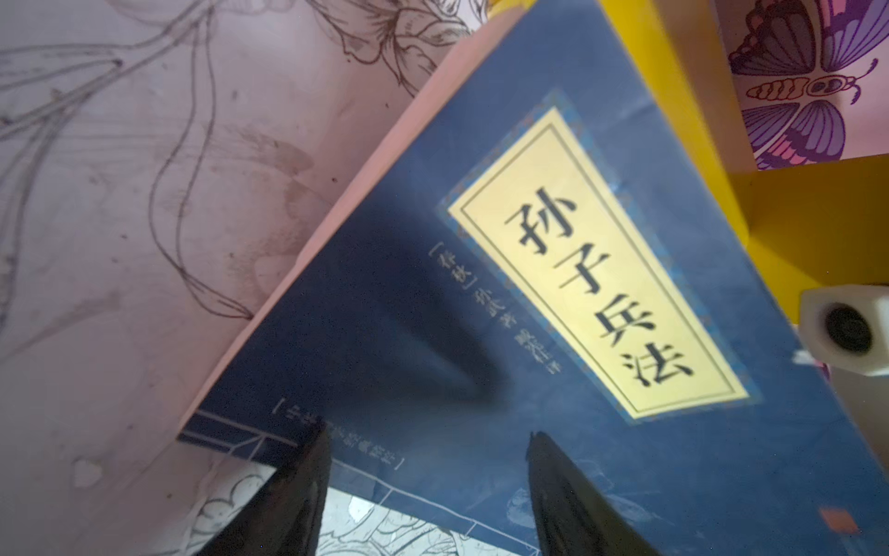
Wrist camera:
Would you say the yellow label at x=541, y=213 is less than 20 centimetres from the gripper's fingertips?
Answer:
Yes.
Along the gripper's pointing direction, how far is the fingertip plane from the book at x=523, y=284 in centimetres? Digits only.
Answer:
1.1
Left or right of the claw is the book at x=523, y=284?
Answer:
right
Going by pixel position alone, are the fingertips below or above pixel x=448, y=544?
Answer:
Above.
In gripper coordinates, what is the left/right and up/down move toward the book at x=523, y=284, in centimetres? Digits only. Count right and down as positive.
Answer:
[2.6, -4.8]
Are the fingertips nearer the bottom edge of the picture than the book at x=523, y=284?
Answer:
Yes.
